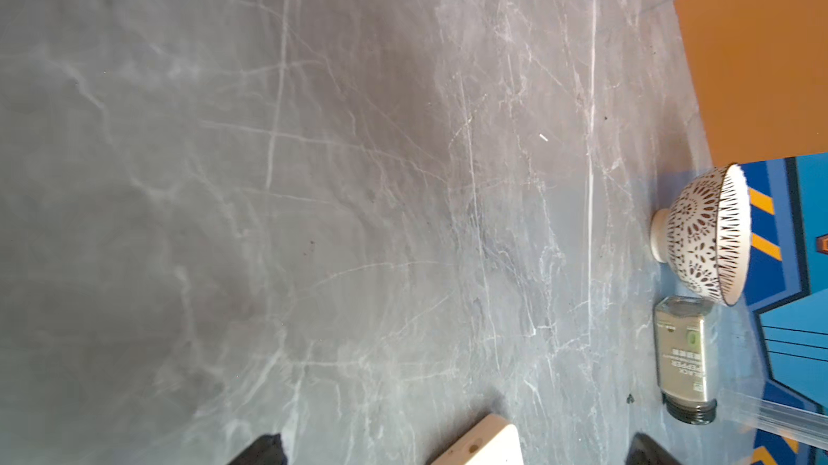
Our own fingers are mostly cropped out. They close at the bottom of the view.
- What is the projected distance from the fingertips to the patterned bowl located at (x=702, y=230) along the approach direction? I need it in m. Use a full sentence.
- Depth-wise, along the approach, the patterned bowl lies in front of the fingers by 0.190 m.
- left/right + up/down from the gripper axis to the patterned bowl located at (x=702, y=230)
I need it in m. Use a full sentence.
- The alignment correction needed for the patterned bowl located at (x=702, y=230) in the gripper's frame is 0.195 m right and 0.022 m down.
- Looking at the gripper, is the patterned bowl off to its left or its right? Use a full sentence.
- With respect to the fingers, the patterned bowl is located on the right.
